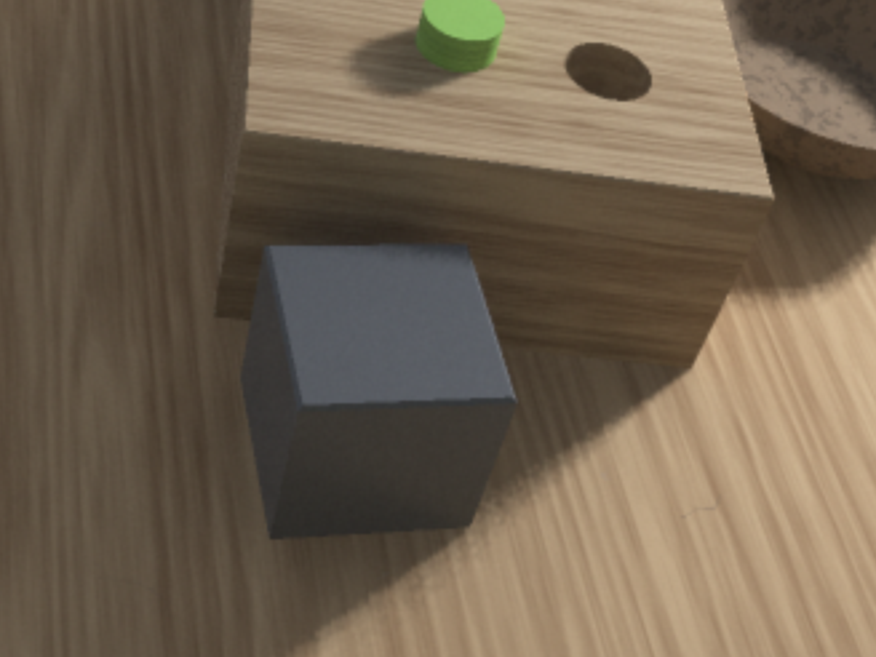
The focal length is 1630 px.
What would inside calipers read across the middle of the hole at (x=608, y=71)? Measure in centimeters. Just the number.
2
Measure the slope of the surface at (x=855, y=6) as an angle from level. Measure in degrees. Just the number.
57
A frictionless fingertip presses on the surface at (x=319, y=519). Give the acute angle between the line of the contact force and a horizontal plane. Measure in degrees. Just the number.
0
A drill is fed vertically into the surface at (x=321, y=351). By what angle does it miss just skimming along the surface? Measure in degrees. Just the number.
90
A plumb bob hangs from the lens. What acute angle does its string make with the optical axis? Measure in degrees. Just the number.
44
